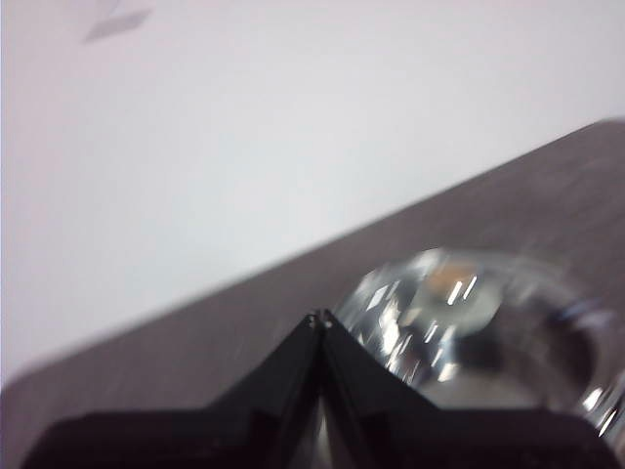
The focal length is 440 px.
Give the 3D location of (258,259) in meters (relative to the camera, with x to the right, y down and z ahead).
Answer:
(-0.119, 0.048, 0.860)

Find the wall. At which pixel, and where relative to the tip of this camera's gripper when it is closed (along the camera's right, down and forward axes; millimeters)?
(294,128), offset (-45, -217, 659)

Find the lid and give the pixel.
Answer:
(479, 327)

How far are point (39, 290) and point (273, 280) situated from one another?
0.376 meters

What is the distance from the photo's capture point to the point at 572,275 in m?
0.618

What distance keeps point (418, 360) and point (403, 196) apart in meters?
0.549

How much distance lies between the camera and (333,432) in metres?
0.101

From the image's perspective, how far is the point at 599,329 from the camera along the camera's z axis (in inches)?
14.50

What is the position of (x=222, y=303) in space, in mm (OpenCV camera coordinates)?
(-174, 122, 791)

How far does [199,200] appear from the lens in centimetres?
76.8

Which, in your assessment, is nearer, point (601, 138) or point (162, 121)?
point (162, 121)

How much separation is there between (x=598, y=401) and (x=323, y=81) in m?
0.634

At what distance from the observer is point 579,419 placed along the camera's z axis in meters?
0.057

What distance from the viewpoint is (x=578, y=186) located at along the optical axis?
2.675ft

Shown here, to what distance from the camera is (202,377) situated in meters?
0.637

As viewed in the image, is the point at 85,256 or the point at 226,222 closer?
the point at 85,256

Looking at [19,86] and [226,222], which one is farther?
[226,222]

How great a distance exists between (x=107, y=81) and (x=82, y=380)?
45.9 centimetres

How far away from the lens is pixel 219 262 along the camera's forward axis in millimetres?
826
